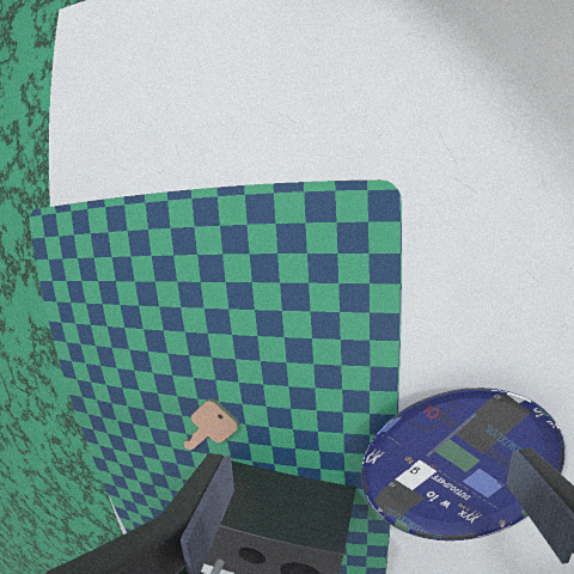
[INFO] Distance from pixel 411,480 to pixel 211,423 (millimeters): 139 millimeters
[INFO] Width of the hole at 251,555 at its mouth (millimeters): 18 millimeters
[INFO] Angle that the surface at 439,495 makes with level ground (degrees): 0 degrees
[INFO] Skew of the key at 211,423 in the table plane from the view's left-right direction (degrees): 48 degrees
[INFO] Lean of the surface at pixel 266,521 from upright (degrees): 0 degrees
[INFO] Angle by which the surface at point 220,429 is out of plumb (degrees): 90 degrees
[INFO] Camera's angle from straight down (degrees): 23 degrees
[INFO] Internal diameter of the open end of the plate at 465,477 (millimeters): 130 millimeters
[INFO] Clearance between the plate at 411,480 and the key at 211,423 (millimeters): 85 millimeters
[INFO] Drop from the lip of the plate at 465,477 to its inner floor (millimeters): 9 millimeters
